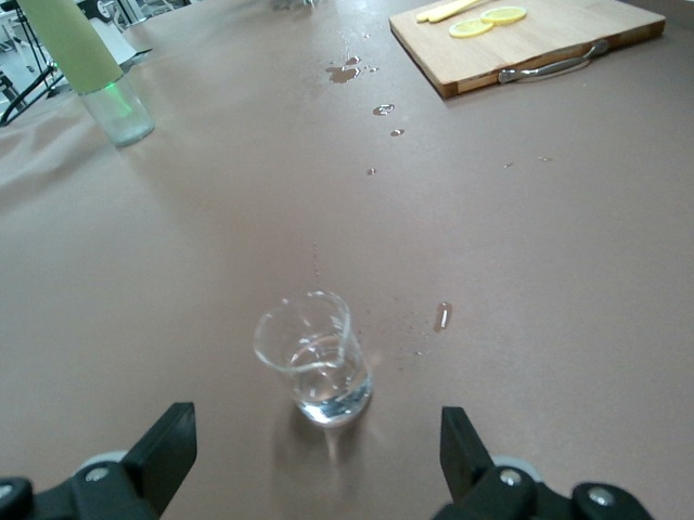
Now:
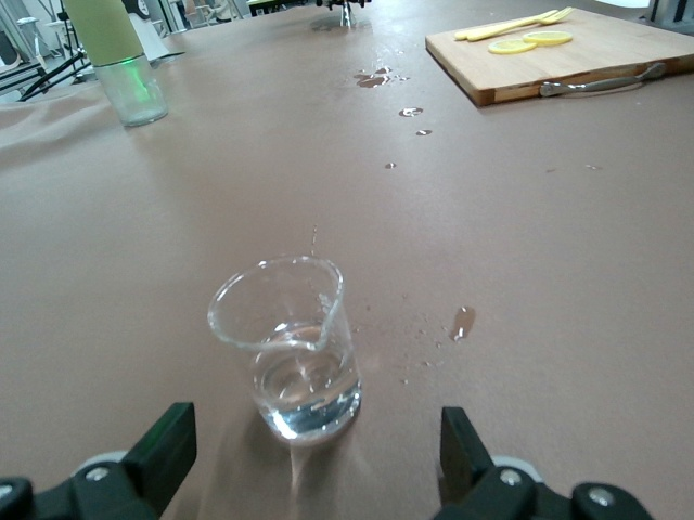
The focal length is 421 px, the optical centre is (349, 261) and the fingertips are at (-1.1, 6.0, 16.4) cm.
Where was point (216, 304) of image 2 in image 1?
[257, 341]
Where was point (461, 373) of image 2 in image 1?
[445, 358]
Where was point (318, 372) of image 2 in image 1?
[338, 373]
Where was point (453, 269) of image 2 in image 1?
[432, 269]
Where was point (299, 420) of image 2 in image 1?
[328, 409]
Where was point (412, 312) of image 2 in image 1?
[403, 311]
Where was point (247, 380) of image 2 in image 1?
[287, 388]
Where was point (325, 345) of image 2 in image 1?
[343, 362]
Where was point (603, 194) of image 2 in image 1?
[553, 186]
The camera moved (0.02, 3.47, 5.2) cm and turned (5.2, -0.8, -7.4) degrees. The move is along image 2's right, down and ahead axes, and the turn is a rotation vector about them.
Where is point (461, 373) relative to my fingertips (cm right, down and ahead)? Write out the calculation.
Match in image 1: (445, 358)
Lens distortion: small
With the camera's turn undone = (445, 358) rotated by (-5.2, 0.8, 7.4) degrees = (438, 412)
Shift in y = 412 - 373 = 39 px
Pixels from centre = 412 - 261 = 151 px
Depth = (focal length * move down - pixels from centre * move ahead) / shift = (421 * 3.47 - 151 * 5.2) / 39 = (1460.87 - 785.2) / 39 = 675.67 / 39 = 17.3 cm
Right of the camera = (x - centre x) * depth / focal length = (461 - 349) * 17.3 / 421 = 4.6 cm
Down from the camera = (y - centre y) * depth / focal length = (373 - 261) * 17.3 / 421 = 4.6 cm
Offset = (right, down, depth) - fingertips = (4.6, 4.6, 17.3) - (-1.1, 6.0, 16.4) = (5.7, -1.4, 0.9) cm
Would closing now pinch that exact spot? no
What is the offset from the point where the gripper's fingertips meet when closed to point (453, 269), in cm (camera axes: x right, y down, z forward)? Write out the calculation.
Match in image 1: (432, 269)
Lens distortion: small
With the camera's turn undone = (432, 269) rotated by (-5.2, 0.8, 7.4) degrees = (434, 319)
Shift in y = 319 - 269 = 50 px
Pixels from centre = 319 - 261 = 58 px
Depth = (focal length * move down - pixels from centre * move ahead) / shift = (421 * 3.47 - 58 * 5.2) / 50 = (1460.87 - 301.6) / 50 = 1159.27 / 50 = 23.2 cm
Right of the camera = (x - centre x) * depth / focal length = (453 - 349) * 23.2 / 421 = 5.7 cm
Down from the camera = (y - centre y) * depth / focal length = (269 - 261) * 23.2 / 421 = 0.4 cm
Offset = (right, down, depth) - fingertips = (5.7, 0.4, 23.2) - (-1.1, 6.0, 16.4) = (6.8, -5.6, 6.8) cm
Would closing now pinch that exact spot? no
